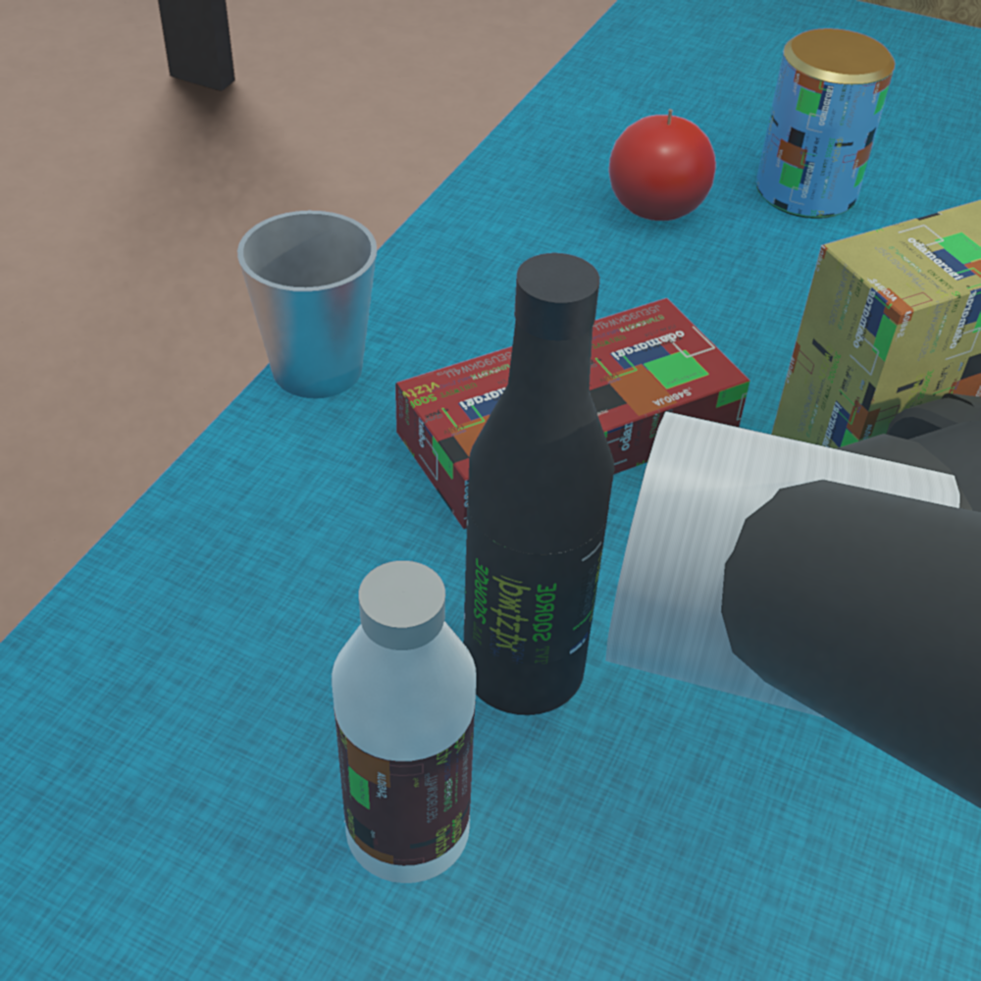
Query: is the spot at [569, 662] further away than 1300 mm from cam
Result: No.
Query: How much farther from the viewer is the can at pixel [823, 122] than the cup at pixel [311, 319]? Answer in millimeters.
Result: Approx. 149 mm.
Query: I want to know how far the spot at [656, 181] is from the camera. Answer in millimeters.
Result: Approx. 844 mm.
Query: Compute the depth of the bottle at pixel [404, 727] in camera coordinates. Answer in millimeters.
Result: Approx. 452 mm.
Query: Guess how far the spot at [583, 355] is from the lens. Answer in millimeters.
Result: Approx. 463 mm.
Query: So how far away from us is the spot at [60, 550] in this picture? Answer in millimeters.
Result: Approx. 1854 mm.
